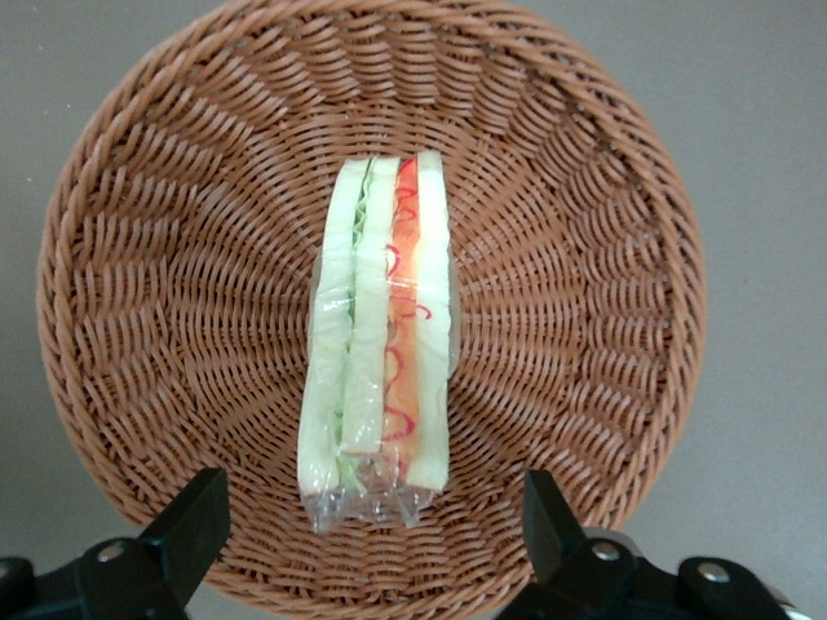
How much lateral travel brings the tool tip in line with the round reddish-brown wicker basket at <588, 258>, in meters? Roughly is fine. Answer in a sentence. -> Seen from the wrist camera, the round reddish-brown wicker basket at <588, 258> is offset from the fingertips by 0.10m to the right.
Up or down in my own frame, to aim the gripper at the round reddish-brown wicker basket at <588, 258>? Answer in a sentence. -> To aim directly at the round reddish-brown wicker basket at <588, 258>, the end effector must shift, in its own frame, up.
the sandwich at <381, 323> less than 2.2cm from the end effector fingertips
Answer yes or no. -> No
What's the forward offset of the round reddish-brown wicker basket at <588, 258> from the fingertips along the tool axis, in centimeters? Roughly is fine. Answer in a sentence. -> The axial distance from the jaws to the round reddish-brown wicker basket at <588, 258> is 10cm.
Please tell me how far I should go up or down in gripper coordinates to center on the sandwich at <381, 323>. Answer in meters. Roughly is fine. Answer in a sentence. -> The up/down move of the end effector in its own frame that lines it up with the sandwich at <381, 323> is 0.05m up.
